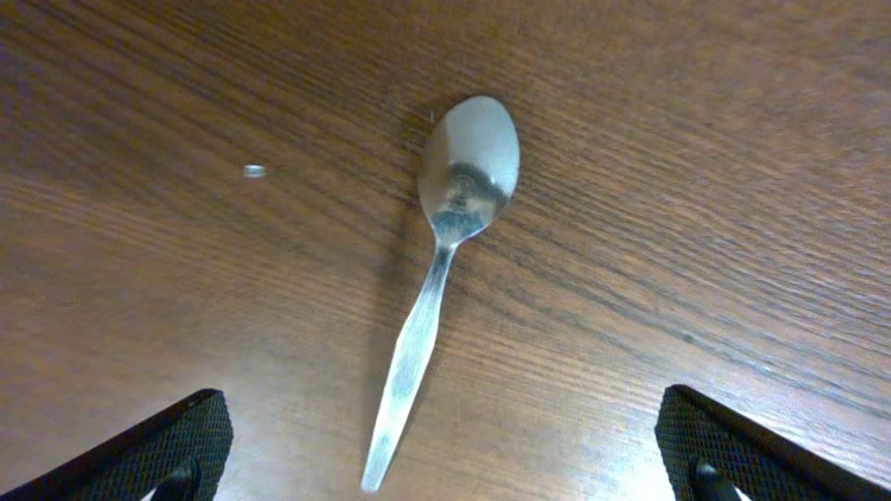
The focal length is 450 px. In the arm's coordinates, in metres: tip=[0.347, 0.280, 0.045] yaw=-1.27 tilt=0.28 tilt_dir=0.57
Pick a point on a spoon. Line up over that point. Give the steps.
Spoon: pixel (471, 152)
Where the gripper would land: (457, 325)
Error right in the picture ≈ 0.004 m
Error up in the picture ≈ 0.055 m
Picture right, in the arm's axes = (cos(yaw), sin(yaw)) = (cos(-1.27), sin(-1.27)) = (0.296, -0.955)
Picture up, in the arm's axes = (-sin(yaw), cos(yaw)) = (0.955, 0.296)
Move = error right * picture right + error up * picture up = 0.004 * (0.296, -0.955) + 0.055 * (0.955, 0.296) = (0.054, 0.012) m
Target = tip + move = (0.347, 0.280) + (0.054, 0.012) = (0.401, 0.292) m
Length of the move = sqrt(0.054^2 + 0.012^2) = 0.055 m
Lined up before the move (within 0.02 m)? 0.055 >= 0.02, so no
